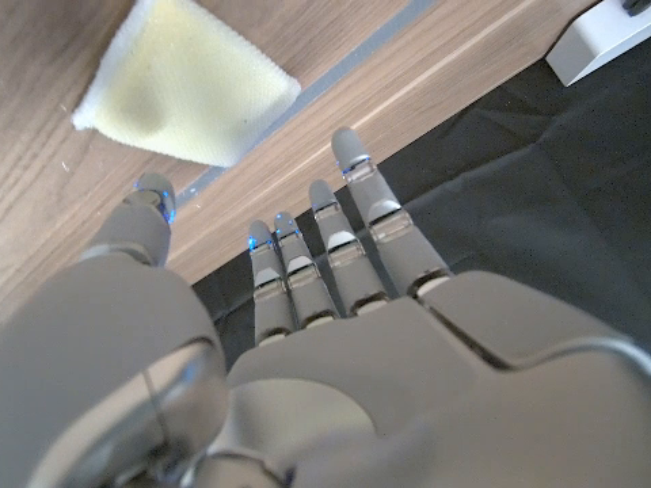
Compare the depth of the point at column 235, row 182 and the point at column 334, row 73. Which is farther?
The point at column 235, row 182
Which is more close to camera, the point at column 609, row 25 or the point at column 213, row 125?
The point at column 213, row 125
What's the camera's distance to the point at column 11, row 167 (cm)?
13.4 centimeters
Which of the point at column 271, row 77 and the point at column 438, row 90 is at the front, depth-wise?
The point at column 271, row 77
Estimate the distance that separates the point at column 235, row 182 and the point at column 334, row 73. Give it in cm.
12.8 centimeters
